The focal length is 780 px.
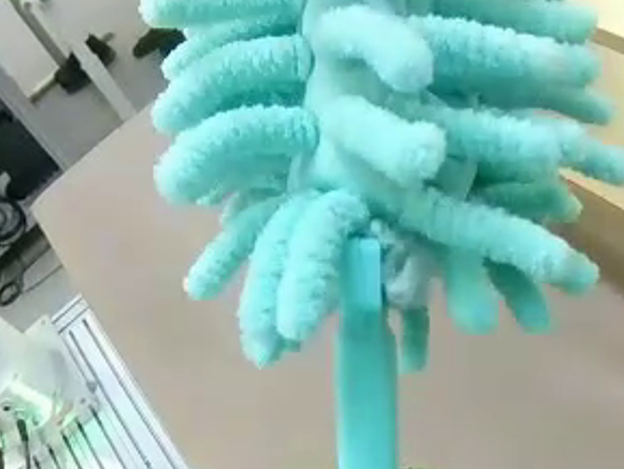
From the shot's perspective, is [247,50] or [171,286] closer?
[247,50]

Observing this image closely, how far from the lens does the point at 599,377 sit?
686 mm

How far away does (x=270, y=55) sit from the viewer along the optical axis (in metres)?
0.114

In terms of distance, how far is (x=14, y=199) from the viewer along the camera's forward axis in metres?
2.579

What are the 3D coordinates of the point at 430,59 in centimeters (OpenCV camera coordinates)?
(1.5, -2.3, 9.9)

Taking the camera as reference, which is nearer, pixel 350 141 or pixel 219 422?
pixel 350 141

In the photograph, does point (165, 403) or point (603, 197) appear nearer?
point (603, 197)

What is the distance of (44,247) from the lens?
2.524 metres

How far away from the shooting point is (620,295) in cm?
73.0

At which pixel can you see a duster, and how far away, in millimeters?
[372,42], 101 millimeters

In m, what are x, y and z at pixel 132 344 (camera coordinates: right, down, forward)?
(-0.224, 0.134, 0.947)

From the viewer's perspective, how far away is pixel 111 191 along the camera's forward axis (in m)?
1.162

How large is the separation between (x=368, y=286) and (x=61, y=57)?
11.462ft

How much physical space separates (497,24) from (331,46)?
0.084 feet

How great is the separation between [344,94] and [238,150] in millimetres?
18

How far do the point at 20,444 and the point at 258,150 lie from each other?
109.1 cm

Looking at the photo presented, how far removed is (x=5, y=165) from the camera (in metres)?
2.667

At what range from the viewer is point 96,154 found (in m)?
1.244
